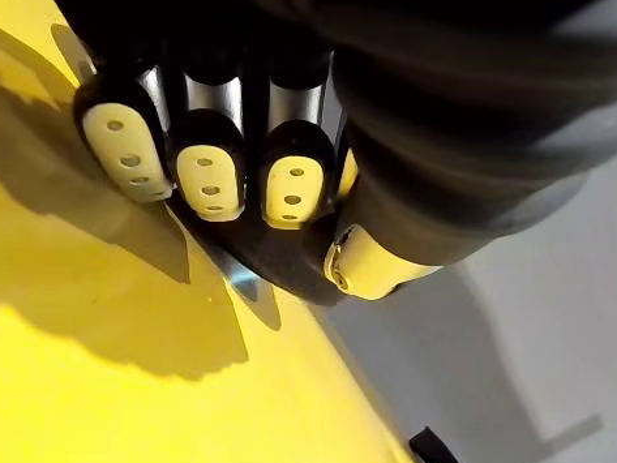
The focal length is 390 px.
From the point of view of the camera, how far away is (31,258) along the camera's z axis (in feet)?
0.306

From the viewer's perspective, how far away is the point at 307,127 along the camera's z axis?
0.097m

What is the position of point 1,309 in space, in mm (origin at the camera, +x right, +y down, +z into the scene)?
(-57, 15, 72)

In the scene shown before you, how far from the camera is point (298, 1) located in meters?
0.065

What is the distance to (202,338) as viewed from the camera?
13.5 centimetres

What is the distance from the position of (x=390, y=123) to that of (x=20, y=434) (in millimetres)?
75

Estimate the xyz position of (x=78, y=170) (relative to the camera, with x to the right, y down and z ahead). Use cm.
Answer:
(-6.5, -1.7, 11.0)

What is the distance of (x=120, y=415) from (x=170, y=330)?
0.140ft

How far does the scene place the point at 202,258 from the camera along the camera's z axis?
17.3 centimetres

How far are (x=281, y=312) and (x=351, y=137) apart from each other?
0.167 meters

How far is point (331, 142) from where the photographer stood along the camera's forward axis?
99 mm

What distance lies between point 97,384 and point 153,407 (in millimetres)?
18

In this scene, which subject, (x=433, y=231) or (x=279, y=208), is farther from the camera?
(x=279, y=208)

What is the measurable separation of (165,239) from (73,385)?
0.286 ft

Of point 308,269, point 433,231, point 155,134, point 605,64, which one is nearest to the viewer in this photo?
point 605,64

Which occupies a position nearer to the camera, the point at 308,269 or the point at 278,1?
the point at 278,1

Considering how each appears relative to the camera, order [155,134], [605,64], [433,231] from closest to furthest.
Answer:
1. [605,64]
2. [433,231]
3. [155,134]

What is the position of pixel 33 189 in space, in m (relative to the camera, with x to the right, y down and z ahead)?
(-0.079, -0.012, 0.112)

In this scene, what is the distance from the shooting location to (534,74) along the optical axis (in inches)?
1.95

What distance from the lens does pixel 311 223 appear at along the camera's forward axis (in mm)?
119

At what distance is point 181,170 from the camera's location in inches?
3.83

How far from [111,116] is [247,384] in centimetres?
10.1
